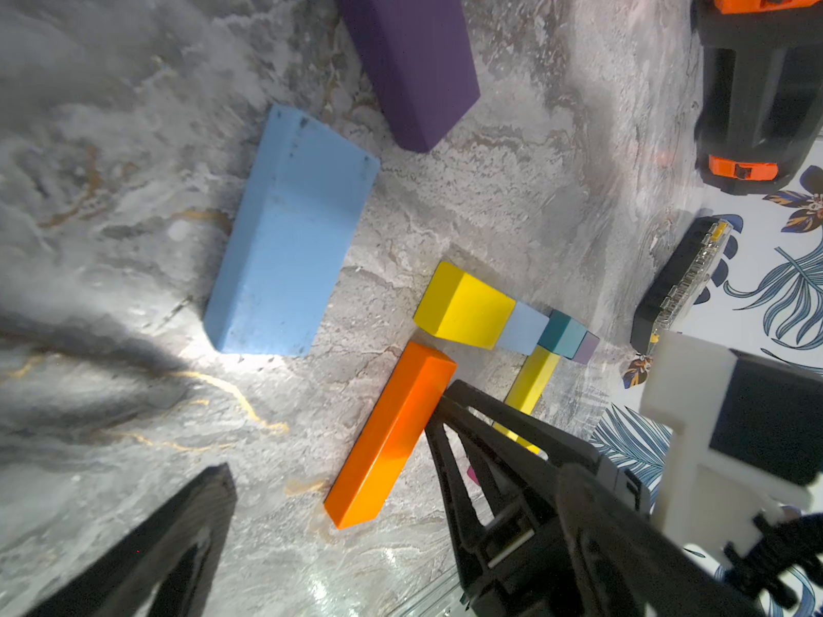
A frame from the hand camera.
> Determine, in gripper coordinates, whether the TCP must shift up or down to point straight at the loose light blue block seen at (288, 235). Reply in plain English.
You'd move up.
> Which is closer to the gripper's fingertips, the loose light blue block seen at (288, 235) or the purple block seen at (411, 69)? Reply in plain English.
The loose light blue block.
